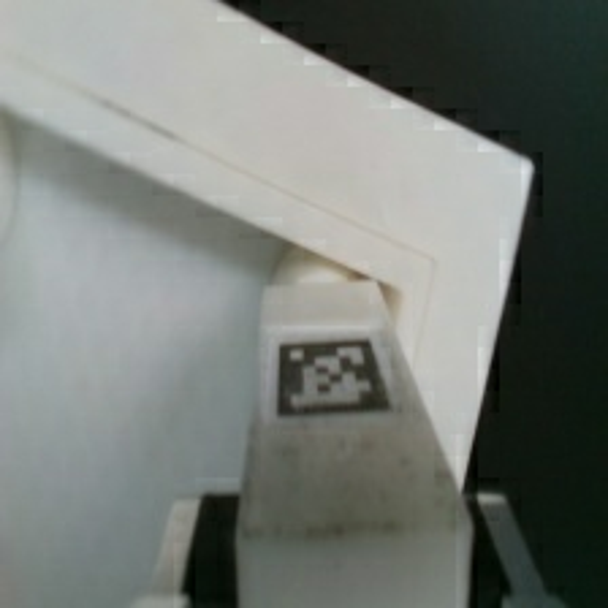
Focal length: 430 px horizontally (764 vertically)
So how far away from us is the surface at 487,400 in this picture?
Around 0.15 m.
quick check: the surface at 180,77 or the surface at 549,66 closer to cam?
The surface at 180,77 is closest.
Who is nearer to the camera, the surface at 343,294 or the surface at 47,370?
That's the surface at 343,294.
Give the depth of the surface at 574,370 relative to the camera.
It's 0.15 m away.
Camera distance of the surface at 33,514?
Roughly 0.16 m from the viewpoint.
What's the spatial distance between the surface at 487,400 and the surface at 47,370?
0.15 m
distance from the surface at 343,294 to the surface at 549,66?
0.08 m or so.
